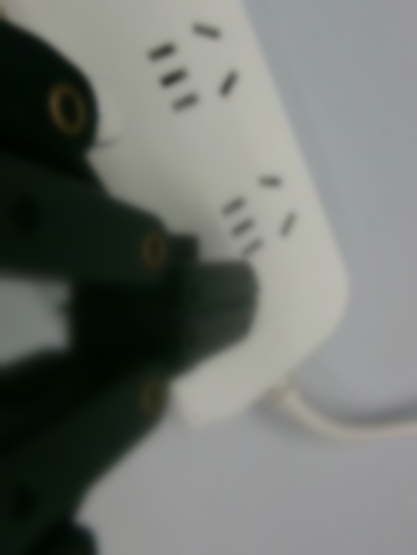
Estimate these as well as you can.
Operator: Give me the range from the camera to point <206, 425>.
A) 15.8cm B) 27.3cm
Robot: A)
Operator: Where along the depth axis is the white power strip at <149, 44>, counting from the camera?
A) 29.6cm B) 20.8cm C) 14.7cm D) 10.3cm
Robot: D)
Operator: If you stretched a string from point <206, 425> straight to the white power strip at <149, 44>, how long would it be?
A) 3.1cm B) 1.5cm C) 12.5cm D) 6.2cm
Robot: C)
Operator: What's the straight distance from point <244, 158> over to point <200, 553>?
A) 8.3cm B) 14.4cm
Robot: B)
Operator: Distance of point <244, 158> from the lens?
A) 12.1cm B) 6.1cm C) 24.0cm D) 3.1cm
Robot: A)
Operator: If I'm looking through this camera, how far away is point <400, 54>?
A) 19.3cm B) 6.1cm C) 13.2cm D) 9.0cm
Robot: A)
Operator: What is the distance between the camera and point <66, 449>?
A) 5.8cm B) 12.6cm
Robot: A)
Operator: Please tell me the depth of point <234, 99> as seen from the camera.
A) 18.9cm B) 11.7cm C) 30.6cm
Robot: B)
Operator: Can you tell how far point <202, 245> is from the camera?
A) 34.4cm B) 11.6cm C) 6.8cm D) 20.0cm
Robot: B)
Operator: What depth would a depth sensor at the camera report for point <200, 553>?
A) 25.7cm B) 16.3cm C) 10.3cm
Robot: B)
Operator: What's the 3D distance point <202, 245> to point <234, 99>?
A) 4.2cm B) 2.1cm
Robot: A)
